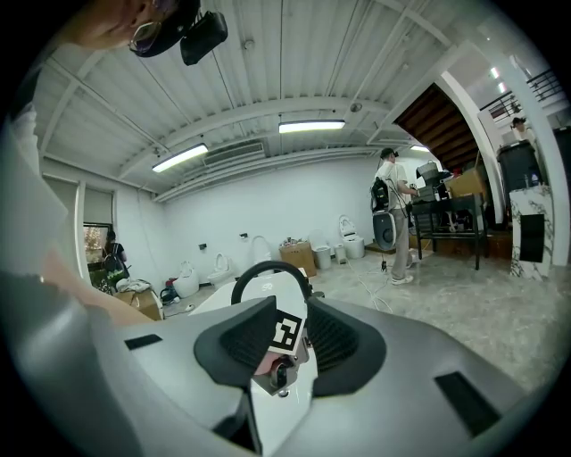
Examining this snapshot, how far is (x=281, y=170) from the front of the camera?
3931mm

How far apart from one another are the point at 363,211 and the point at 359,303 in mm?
3275

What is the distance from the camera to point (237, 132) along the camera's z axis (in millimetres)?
2590

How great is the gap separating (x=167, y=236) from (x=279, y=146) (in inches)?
184.70

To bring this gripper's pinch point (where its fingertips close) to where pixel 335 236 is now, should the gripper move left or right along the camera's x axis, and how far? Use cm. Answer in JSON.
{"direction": "right", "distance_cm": 141.5}

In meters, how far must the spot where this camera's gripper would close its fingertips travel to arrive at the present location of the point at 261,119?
3.33

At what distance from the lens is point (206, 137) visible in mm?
2383

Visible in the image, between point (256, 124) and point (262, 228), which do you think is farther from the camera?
point (262, 228)

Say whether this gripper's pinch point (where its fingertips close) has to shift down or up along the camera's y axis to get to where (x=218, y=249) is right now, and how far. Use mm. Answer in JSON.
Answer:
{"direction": "down", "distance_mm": 617}

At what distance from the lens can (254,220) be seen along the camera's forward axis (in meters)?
3.88

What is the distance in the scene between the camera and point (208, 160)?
2.90m

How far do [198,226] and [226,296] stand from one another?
3603 millimetres

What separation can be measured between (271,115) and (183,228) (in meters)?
4.16

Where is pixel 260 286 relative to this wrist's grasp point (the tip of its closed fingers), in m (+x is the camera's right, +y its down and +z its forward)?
(-0.244, 0.491, 1.057)

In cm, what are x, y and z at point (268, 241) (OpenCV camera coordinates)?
(-59.1, 40.5, 387.9)

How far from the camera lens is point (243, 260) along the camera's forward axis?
3846 millimetres

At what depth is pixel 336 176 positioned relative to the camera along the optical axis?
4.01m

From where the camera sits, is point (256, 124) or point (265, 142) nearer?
point (256, 124)

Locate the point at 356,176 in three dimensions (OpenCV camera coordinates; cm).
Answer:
(225.7, -170.5, 406.1)

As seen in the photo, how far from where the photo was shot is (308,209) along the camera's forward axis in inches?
155.06

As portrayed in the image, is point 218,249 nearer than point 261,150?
No

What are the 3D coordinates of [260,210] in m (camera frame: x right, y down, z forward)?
(-0.831, -0.508, 3.887)

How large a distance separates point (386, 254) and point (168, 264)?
6.44m

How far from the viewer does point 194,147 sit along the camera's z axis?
218.7 cm

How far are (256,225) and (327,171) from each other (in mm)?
2762
